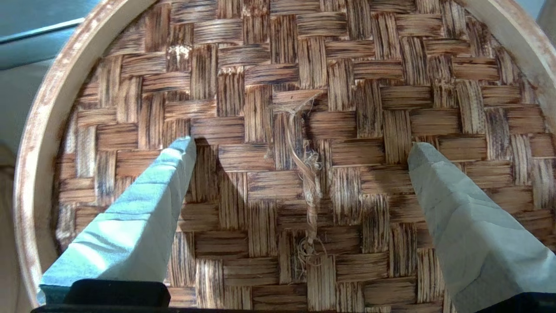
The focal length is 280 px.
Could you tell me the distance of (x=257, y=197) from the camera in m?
0.143

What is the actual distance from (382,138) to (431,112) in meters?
0.029

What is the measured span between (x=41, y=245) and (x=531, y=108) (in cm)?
26.4

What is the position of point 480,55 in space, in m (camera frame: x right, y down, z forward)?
(0.105, -0.055, 0.147)

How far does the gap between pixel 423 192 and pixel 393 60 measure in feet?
0.236

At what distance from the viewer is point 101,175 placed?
152 millimetres

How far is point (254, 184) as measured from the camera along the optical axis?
0.470 feet

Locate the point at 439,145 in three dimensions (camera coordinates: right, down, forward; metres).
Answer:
(0.081, -0.008, 0.143)

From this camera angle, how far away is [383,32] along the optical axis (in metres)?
0.148

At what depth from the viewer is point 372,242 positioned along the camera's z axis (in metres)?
0.141

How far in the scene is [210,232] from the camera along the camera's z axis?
144 millimetres

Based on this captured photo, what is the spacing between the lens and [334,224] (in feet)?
0.464

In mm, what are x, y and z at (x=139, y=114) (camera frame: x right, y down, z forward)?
(-76, -25, 152)

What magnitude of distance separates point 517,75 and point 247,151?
14.5cm

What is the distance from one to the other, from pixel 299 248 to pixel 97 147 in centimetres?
12.1

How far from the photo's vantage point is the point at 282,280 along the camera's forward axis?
5.61 inches

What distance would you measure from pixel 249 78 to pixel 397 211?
3.99 inches

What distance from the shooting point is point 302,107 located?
0.476 feet
